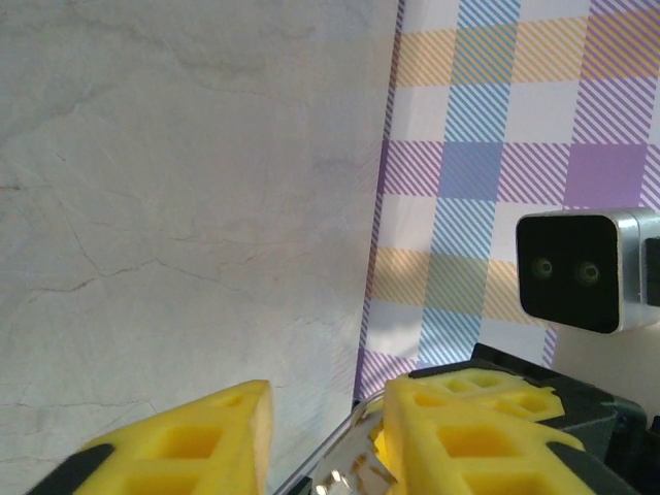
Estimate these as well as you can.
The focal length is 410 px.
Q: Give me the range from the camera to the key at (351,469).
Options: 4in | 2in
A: 4in
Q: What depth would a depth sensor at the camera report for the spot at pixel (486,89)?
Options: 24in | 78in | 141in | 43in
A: 24in
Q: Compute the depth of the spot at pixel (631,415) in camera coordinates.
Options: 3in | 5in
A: 5in
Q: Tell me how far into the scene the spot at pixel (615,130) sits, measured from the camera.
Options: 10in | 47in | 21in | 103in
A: 21in
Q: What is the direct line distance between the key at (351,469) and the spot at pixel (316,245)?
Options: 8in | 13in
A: 13in
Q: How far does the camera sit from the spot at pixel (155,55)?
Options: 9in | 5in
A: 9in
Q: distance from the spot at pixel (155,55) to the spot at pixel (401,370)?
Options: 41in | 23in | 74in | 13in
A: 23in
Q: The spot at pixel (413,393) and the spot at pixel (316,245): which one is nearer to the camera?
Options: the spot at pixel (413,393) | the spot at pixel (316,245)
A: the spot at pixel (413,393)
